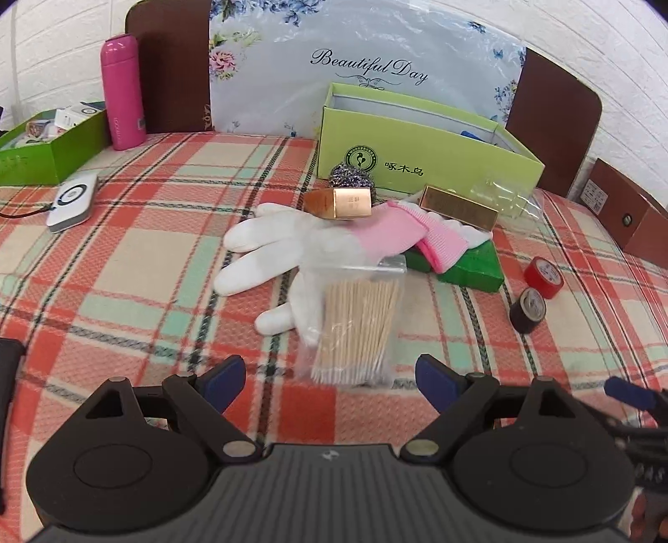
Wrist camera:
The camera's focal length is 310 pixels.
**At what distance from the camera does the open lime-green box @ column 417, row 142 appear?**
11.9 inches

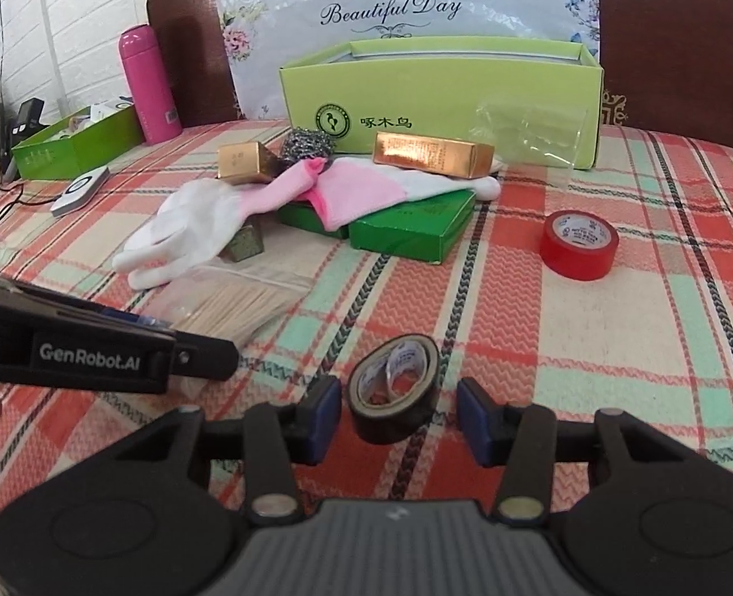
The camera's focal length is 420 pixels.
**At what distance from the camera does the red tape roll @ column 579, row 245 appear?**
8.2 inches

